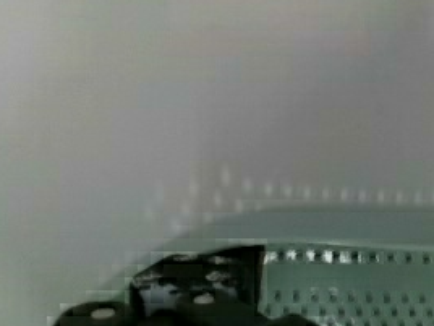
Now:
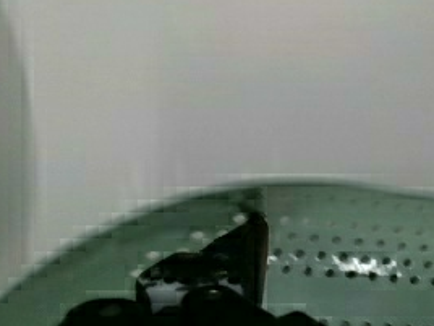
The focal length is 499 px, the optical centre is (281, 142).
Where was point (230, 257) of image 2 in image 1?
on the gripper
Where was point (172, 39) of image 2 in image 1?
out of view
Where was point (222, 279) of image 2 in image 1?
on the gripper
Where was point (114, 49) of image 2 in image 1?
out of view
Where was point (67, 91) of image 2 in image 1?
out of view
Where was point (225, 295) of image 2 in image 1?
on the gripper
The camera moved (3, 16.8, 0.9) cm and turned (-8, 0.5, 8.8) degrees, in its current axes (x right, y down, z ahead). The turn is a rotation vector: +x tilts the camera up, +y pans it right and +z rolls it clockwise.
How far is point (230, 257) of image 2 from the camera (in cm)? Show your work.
Match in image 1: it moves with the camera, so can't triangulate
Estimated depth ≈ 12.5 cm
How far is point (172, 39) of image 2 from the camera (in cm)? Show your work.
Match in image 1: out of view, so can't triangulate
Estimated depth ≈ 20.0 cm
